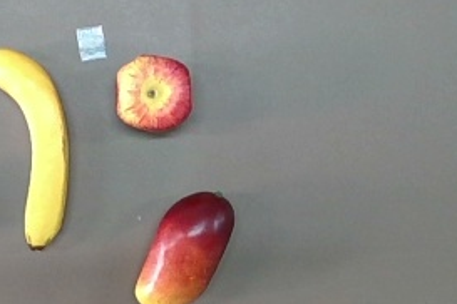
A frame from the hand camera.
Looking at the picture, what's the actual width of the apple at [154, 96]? 2.5 inches
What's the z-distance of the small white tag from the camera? 23.4 inches
